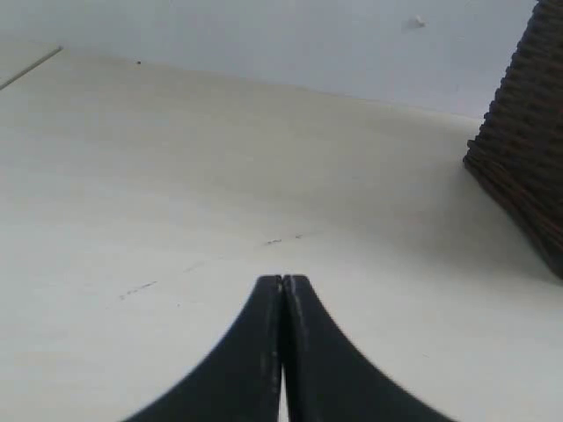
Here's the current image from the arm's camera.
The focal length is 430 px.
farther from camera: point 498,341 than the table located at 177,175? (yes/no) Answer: no
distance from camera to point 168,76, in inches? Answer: about 25.2 inches
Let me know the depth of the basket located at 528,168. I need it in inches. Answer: about 18.3 inches
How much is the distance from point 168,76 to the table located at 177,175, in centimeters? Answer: about 25.5 centimeters
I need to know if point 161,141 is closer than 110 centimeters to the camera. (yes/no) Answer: yes
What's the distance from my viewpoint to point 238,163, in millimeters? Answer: about 476 millimeters
